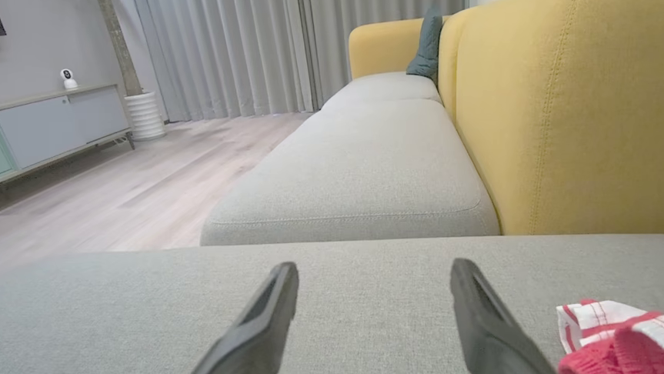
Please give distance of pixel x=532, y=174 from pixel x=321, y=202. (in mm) Roughly 354 mm
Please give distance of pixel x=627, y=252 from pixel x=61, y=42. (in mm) Roughly 3699 mm
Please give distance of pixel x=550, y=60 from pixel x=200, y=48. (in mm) Roughly 4013 mm
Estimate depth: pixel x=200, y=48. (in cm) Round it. Roughly 401 cm
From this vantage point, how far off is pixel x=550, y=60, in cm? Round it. Roughly 50 cm
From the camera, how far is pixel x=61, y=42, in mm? Roughly 3060 mm
